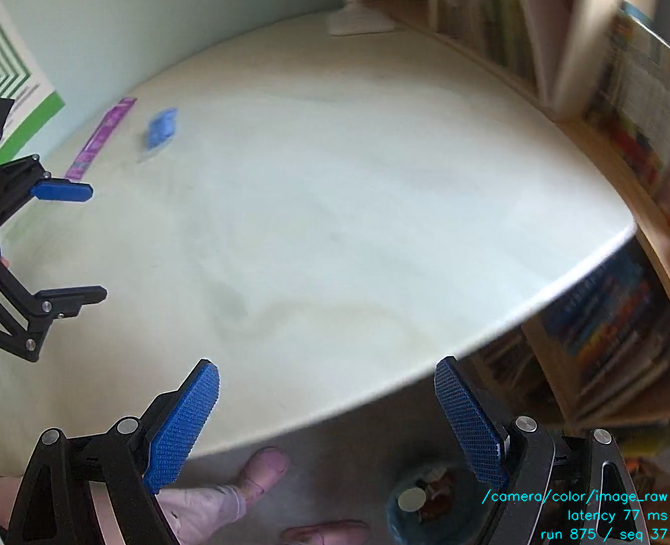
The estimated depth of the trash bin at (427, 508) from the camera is 589 mm.
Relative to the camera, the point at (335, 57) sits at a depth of 345 mm.
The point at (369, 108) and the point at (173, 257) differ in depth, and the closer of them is the point at (173, 257).
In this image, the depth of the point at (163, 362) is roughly 191 mm.
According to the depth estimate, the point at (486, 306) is 180 mm from the camera.
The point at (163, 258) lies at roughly 231 mm from the camera.
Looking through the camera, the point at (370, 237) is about 212 mm away.
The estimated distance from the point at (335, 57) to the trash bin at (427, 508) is 970 mm.
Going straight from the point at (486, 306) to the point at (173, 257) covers 241 mm.
